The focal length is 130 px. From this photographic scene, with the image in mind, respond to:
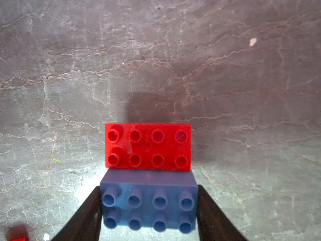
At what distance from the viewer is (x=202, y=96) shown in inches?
5.30

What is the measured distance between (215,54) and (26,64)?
195mm

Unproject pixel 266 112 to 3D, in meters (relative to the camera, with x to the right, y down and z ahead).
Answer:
(0.099, -0.007, 0.136)

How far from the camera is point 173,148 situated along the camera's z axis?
0.319 feet

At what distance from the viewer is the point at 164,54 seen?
13.2 centimetres

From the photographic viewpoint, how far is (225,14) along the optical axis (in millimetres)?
130

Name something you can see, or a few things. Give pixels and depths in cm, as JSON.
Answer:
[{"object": "red studded plastic brick", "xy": [147, 147], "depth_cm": 9.7}, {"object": "grey table", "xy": [42, 83], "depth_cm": 13.2}]

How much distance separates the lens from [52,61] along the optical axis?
13.1 cm

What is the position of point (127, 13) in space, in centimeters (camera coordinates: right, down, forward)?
(-3.3, -9.8, 12.9)

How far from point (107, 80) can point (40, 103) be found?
77 millimetres

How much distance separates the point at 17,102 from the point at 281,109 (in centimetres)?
26.7

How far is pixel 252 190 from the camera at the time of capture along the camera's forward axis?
0.460ft

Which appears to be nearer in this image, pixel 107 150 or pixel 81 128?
pixel 107 150

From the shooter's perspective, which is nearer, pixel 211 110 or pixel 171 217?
pixel 171 217

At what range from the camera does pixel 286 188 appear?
140mm

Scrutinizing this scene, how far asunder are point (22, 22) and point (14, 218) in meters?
0.200

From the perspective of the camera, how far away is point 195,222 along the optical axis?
87mm
